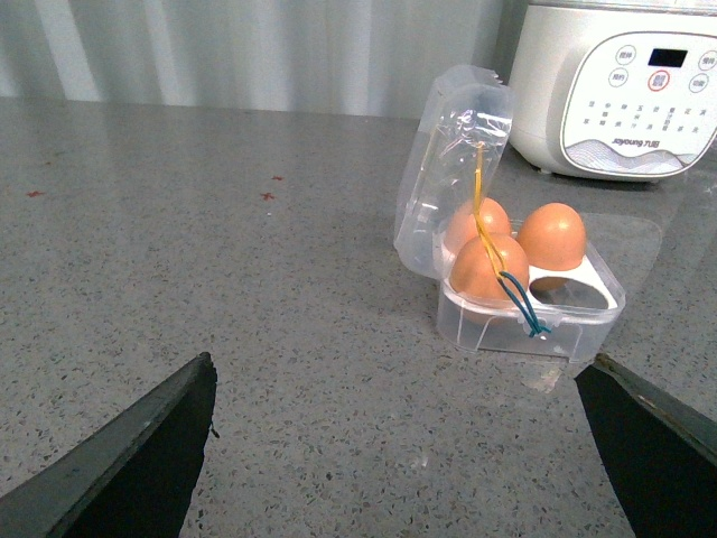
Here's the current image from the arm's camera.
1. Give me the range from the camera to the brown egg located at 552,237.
I'd say 266 mm.
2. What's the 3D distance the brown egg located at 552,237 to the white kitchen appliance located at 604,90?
Best guess: 249 mm.
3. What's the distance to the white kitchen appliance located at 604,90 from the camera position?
Looks like 422 mm.
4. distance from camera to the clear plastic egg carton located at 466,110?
190 mm from the camera.
